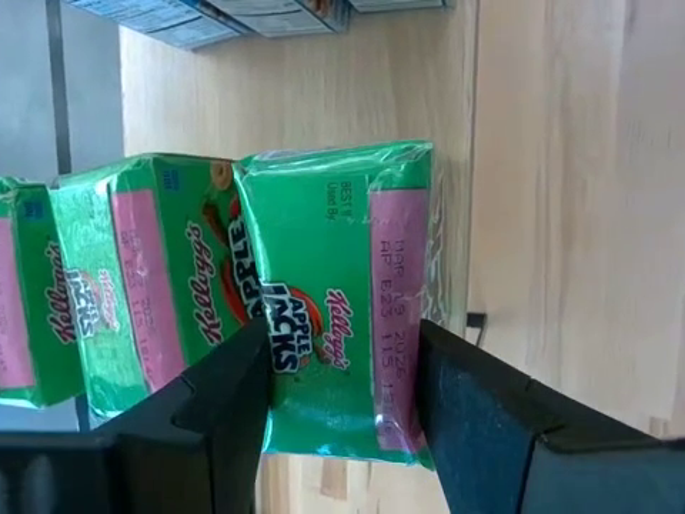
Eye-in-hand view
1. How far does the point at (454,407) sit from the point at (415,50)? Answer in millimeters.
The distance is about 167 millimeters.
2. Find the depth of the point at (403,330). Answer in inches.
Roughly 3.7 inches.
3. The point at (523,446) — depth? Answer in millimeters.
62 millimeters.
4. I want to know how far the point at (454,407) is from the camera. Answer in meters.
Roughly 0.082 meters.
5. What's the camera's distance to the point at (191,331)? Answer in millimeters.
It's roughly 121 millimeters from the lens.
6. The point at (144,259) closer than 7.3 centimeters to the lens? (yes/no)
no
